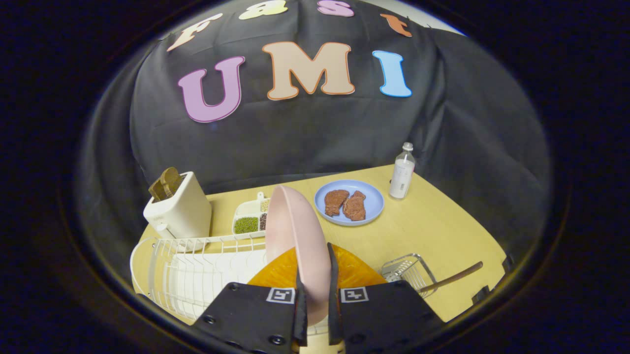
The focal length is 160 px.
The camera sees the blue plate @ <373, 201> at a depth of 17.4 inches.
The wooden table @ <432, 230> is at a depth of 13.1 inches.
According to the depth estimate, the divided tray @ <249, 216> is 15.6 inches from the camera.
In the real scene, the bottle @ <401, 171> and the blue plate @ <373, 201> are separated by 5.0 inches, point to point.
